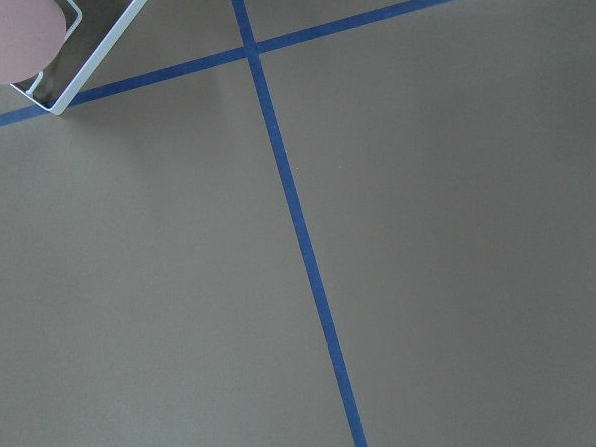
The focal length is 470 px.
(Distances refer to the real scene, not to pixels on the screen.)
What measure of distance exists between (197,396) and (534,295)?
0.292 meters

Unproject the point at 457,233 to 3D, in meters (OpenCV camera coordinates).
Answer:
(0.133, 0.008, 0.387)

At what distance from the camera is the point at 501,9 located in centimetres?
39.2

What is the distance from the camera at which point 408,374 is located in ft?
1.259

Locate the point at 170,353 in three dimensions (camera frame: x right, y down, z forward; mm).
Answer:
(-106, 108, 387)

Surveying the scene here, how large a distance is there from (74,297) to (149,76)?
19.5 cm

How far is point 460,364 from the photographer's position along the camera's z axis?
1.257 ft

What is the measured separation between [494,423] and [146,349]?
11.62 inches

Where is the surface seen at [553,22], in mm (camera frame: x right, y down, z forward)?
(217, -171, 391)

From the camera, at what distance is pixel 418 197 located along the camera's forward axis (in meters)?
0.388

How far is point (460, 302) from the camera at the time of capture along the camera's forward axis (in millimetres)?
385

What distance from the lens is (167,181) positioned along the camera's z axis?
39.2 cm

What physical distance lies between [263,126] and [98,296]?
19.7 centimetres

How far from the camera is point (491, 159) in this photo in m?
0.388

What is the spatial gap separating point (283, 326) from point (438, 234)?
0.150 metres

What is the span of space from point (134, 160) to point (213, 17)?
0.138 meters

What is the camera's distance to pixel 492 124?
1.276 ft

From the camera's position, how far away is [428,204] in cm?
38.8
